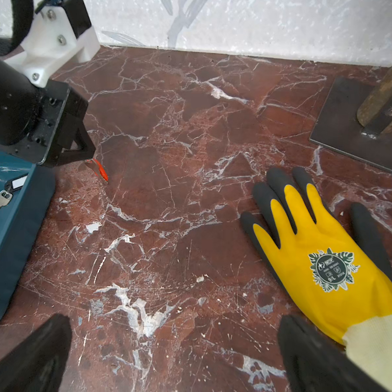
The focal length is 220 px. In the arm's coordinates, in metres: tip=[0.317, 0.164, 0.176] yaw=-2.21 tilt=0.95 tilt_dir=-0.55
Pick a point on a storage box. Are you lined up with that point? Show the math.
Storage box: at (30, 217)
Going straight down, the gripper lands at: (193, 322)
Gap right in the picture ≈ -0.201 m
Gap up in the picture ≈ 0.108 m
Picture right, in the arm's axes = (cos(yaw), sin(yaw)) = (cos(-2.21), sin(-2.21)) = (-0.597, -0.803)
Picture up, in the arm's axes = (-sin(yaw), cos(yaw)) = (0.803, -0.597)
Move = gap right · picture right + gap up · picture up = -0.201 · (-0.597, -0.803) + 0.108 · (0.803, -0.597) = (0.207, 0.097) m
Goal = tip + move = (0.317, 0.164) + (0.207, 0.097) = (0.524, 0.261) m
Distance to move = √(0.207² + 0.097²) = 0.229 m
Lined up (within 0.02 m)? 0.229 ≥ 0.02, so no
